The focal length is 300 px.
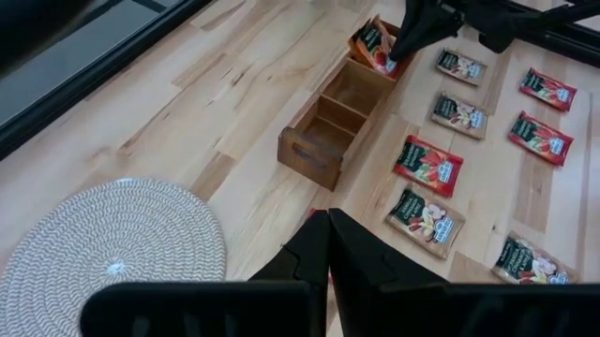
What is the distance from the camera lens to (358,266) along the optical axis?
0.07 m

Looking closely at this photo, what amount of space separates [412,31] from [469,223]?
0.24m

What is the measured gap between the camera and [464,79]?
466mm

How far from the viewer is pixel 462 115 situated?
42.4 centimetres

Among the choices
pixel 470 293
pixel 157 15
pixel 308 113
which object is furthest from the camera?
pixel 157 15

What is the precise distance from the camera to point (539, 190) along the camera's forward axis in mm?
377

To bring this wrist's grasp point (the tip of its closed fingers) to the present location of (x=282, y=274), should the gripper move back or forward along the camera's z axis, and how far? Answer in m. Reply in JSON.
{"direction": "back", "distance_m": 0.047}

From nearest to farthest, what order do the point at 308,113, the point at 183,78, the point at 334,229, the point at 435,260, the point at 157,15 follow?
the point at 334,229 → the point at 435,260 → the point at 308,113 → the point at 183,78 → the point at 157,15

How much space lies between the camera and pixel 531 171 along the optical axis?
390 millimetres

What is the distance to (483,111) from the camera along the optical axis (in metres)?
0.43

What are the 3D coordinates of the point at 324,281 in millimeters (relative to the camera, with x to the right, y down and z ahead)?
(5, 23, 64)

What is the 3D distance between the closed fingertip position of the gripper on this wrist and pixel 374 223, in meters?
0.24

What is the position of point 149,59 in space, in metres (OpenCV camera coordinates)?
(-0.219, -0.162, 0.435)

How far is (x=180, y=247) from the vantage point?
0.30 m

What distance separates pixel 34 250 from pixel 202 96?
246 millimetres

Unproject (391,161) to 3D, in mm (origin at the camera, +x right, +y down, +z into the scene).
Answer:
(113, -13, 383)

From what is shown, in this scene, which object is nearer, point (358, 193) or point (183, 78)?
point (358, 193)

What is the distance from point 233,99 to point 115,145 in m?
0.15

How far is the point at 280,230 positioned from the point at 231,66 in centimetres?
25.9

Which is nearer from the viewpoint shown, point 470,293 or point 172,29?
point 470,293

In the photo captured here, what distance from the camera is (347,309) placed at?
7.9cm

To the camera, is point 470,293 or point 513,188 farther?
point 513,188

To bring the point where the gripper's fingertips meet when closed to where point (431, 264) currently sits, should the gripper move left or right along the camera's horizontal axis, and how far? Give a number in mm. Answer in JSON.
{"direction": "right", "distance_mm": 128}

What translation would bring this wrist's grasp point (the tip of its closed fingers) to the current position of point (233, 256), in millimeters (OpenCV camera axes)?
(-79, 68, 199)

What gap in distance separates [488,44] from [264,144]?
27.3 centimetres

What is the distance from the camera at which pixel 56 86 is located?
0.37 m

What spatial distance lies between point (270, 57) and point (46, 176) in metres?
0.32
